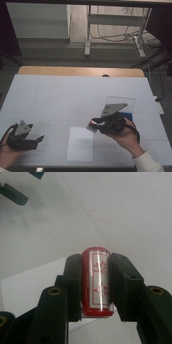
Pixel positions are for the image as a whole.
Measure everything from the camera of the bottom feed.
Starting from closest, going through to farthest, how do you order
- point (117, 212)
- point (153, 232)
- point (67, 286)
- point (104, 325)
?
1. point (67, 286)
2. point (104, 325)
3. point (153, 232)
4. point (117, 212)

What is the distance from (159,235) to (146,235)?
0.073ft

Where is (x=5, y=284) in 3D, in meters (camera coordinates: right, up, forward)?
(-0.119, -0.040, 0.227)

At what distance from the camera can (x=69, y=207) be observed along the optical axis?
31.5 centimetres

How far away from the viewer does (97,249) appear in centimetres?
9.7

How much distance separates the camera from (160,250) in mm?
257

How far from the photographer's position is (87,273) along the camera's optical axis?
3.59 inches

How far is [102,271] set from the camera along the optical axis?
0.300 feet

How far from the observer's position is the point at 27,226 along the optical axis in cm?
28.7

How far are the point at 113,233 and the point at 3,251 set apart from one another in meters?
0.191

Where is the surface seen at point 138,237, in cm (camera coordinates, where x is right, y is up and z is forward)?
(9.1, 3.5, 27.2)

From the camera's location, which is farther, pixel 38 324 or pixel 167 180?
pixel 167 180

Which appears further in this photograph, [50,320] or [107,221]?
[107,221]

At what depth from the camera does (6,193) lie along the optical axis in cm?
24.3

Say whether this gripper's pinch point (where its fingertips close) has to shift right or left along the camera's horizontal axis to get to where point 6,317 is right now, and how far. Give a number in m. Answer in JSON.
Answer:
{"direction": "left", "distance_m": 0.037}

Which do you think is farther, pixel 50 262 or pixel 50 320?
pixel 50 262

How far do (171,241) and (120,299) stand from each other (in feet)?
0.759

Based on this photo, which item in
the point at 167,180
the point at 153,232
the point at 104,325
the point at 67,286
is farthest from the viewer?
the point at 167,180

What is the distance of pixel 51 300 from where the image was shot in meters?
0.064

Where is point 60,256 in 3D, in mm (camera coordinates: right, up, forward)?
(-42, 3, 253)

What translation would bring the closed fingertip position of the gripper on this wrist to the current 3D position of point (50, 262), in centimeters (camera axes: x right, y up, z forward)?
(-6.3, -0.1, 13.5)

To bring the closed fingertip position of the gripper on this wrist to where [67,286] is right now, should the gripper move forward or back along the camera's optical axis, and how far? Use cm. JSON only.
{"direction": "back", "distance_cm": 3.8}

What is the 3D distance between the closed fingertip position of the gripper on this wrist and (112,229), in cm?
18.4

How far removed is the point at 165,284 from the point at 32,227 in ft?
0.793

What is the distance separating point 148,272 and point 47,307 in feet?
0.679

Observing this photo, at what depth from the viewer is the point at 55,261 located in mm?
248

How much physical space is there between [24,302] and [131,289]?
0.182 metres
